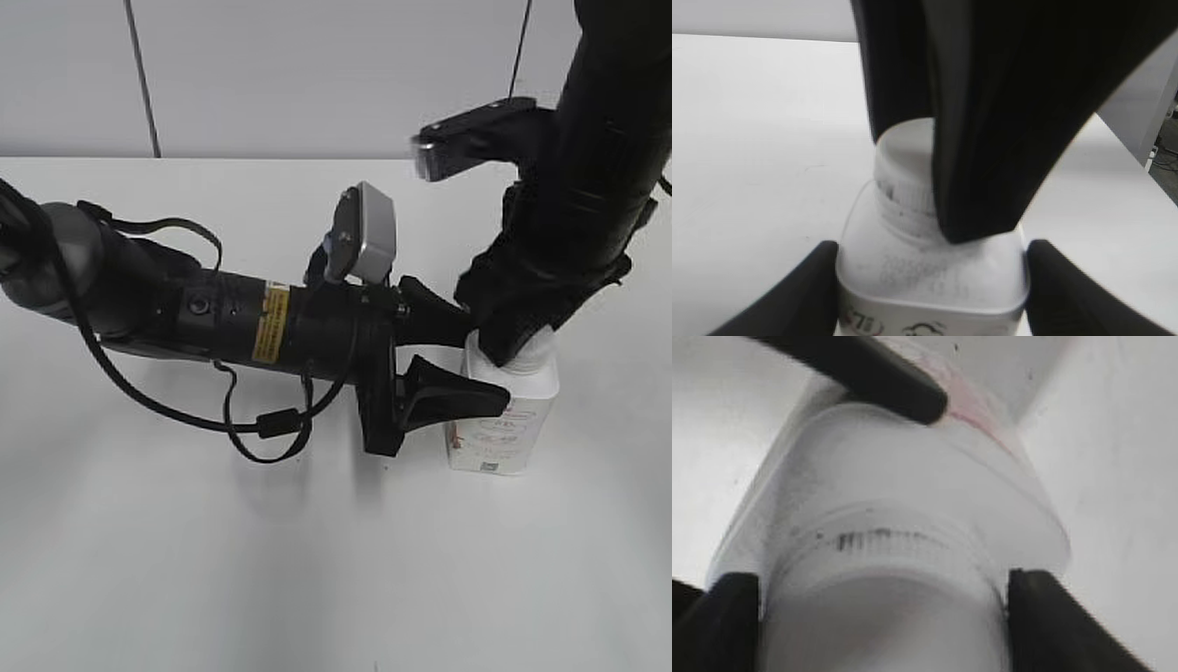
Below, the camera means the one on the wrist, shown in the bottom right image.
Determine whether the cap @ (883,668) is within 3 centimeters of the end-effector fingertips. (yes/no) Yes.
